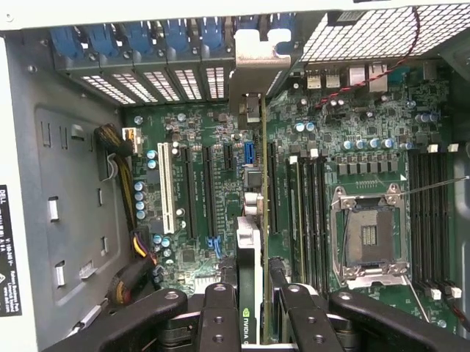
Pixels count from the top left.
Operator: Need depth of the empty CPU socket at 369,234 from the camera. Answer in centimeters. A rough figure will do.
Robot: About 29 cm.
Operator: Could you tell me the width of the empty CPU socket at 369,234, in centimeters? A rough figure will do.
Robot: About 8 cm.
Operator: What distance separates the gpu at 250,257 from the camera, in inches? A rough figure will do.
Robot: About 5 in.
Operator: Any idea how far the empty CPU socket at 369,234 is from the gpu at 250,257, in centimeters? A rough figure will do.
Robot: About 20 cm.
